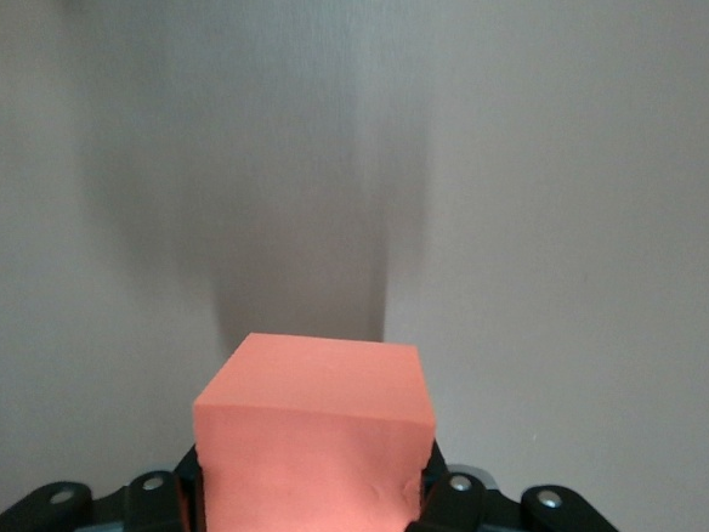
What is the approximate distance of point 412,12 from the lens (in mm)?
197

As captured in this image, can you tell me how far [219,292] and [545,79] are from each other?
0.171 m

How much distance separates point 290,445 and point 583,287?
16.8 cm

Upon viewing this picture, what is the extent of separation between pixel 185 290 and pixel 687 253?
23.6 cm

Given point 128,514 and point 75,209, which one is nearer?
point 128,514

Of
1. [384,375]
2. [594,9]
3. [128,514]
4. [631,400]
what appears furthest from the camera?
[631,400]

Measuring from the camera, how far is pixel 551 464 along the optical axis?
0.778 ft

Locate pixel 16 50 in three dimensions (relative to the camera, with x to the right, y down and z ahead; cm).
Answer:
(-13.4, -8.5, 18.5)

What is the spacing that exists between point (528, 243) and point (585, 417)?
0.312 feet

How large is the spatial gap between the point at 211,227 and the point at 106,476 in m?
0.129

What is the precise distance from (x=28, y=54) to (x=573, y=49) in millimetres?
226

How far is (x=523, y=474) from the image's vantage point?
0.237m

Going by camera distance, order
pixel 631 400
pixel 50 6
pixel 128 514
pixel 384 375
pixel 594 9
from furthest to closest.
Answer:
1. pixel 631 400
2. pixel 594 9
3. pixel 50 6
4. pixel 384 375
5. pixel 128 514

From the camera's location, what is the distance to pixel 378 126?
0.203 meters

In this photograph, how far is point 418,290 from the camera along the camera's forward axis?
21.6 centimetres

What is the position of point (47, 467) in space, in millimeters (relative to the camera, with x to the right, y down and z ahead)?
(-142, 93, 213)

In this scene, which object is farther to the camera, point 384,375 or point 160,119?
point 160,119

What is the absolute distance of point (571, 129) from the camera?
211 mm

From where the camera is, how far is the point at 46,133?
19.1 centimetres

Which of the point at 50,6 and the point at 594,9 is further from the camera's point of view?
the point at 594,9

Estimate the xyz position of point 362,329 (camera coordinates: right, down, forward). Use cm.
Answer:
(0.4, 2.9, 21.6)

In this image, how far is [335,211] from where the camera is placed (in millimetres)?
207

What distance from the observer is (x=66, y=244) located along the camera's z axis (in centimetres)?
19.8
